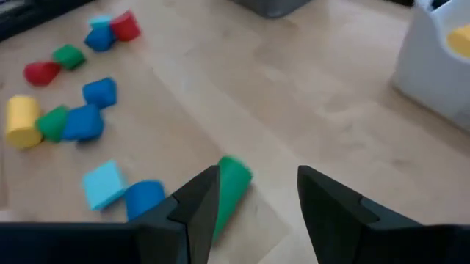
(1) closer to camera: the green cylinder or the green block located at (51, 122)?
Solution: green cylinder
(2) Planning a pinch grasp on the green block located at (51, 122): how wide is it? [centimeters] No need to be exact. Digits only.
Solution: 3
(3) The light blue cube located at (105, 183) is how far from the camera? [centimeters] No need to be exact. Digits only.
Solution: 20
